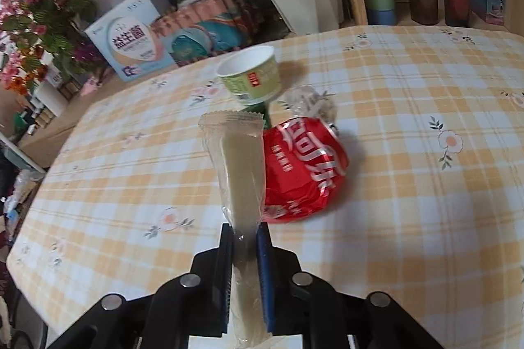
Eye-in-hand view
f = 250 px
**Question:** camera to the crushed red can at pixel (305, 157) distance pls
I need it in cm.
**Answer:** Approx. 21.0 cm

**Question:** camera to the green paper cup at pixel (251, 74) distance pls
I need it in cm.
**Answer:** Approx. 29.4 cm

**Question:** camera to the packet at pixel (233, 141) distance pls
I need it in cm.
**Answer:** Approx. 11.7 cm

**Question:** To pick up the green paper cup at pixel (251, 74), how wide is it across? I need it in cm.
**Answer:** Approx. 7.3 cm

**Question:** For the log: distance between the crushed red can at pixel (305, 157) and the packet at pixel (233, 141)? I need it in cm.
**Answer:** Approx. 10.9 cm

